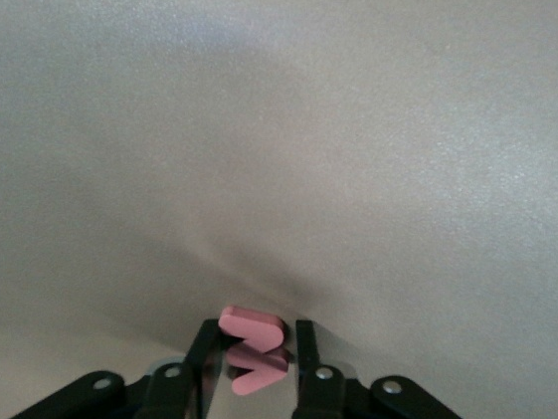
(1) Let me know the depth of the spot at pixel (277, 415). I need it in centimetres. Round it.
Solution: 17 centimetres
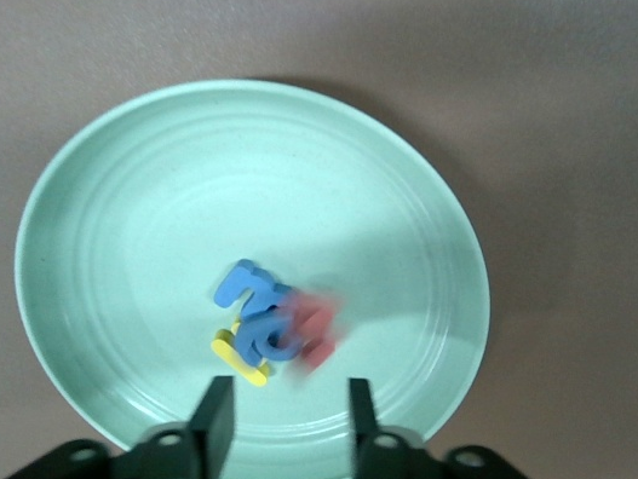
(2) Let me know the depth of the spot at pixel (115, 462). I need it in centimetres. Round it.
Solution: 11 centimetres
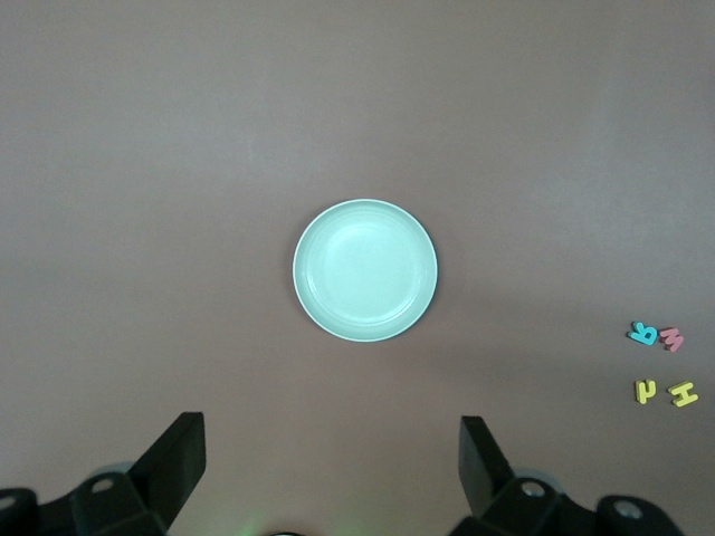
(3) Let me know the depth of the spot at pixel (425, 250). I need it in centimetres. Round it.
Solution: 60 centimetres
